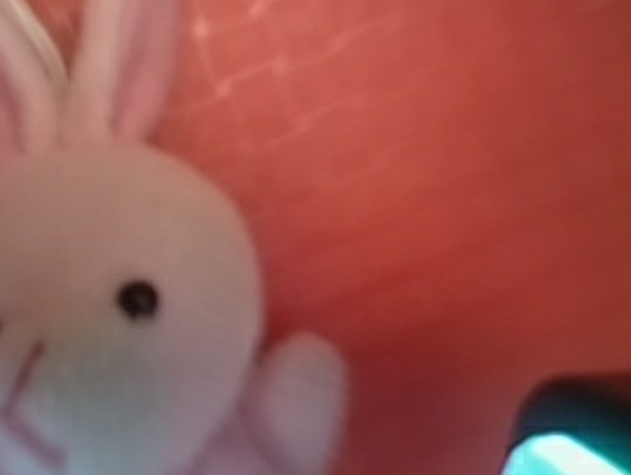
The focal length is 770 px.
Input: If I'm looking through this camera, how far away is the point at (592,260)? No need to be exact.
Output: 13cm
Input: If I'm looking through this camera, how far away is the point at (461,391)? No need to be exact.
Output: 12cm
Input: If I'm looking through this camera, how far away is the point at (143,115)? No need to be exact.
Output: 10cm
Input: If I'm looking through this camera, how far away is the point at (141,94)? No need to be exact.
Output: 10cm
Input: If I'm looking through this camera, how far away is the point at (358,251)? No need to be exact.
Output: 12cm
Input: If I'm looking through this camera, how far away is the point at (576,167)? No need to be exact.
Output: 12cm
